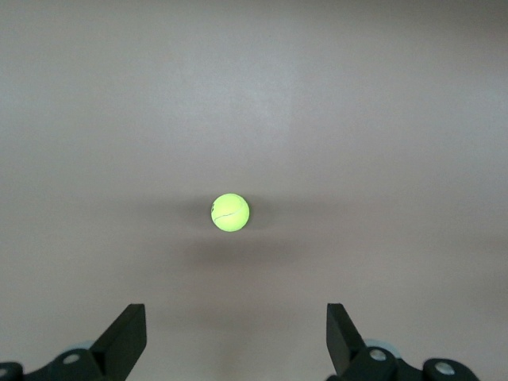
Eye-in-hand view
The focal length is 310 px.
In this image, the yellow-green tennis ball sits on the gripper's left.
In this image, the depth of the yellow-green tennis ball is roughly 50cm.
